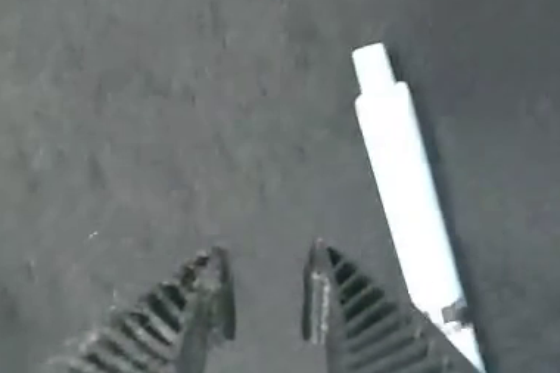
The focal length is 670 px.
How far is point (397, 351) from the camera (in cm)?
10.0
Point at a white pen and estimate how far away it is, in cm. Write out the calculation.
Position in the image: (408, 204)
Endpoints: (386, 221), (440, 206)
Span in the image = sqrt((440 - 386)**2 + (221 - 206)**2) = 56 px
Actual span ~ 1.4 cm
Depth = focal length * actual span / span in the image = 670 * 1.4 / 56 = 16.7 cm
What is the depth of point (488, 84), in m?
0.157
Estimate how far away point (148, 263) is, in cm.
17.9
